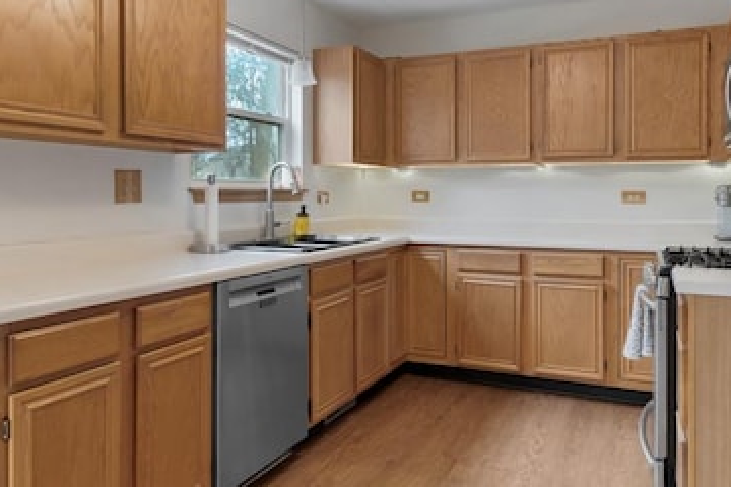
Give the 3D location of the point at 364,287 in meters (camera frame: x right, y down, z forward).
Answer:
(0.00, 0.23, 3.31)

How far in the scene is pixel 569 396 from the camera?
3.53m

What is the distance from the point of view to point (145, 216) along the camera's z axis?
2.68 metres

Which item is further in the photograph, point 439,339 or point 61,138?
point 439,339

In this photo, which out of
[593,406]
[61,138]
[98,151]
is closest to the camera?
[61,138]

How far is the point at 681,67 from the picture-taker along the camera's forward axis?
339 cm

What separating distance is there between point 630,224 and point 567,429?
150 centimetres

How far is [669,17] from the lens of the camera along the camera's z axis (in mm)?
3614

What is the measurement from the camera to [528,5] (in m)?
3.91

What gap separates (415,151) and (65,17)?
8.39 ft

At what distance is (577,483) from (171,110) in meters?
2.19

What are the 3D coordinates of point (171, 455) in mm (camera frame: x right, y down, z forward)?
(-621, 676, 2022)

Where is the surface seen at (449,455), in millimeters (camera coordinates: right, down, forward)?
(379, 938, 2758)

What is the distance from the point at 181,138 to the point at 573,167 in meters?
2.61

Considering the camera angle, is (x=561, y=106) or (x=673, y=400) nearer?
(x=673, y=400)

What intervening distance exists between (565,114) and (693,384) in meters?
2.24

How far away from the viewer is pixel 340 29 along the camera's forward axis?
14.0 ft

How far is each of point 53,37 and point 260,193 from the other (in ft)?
5.34

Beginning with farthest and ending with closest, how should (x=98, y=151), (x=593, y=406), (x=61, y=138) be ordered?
(x=593, y=406)
(x=98, y=151)
(x=61, y=138)

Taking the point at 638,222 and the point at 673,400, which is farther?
the point at 638,222

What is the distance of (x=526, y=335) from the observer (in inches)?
141

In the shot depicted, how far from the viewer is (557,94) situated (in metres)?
3.69

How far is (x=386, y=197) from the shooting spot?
4.54 meters
